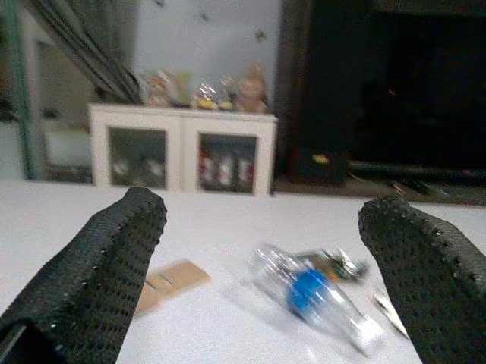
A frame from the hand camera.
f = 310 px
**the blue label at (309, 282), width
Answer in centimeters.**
2.3 centimeters

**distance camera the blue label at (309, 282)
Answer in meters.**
0.317 meters

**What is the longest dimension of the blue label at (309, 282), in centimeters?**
4.8 centimeters

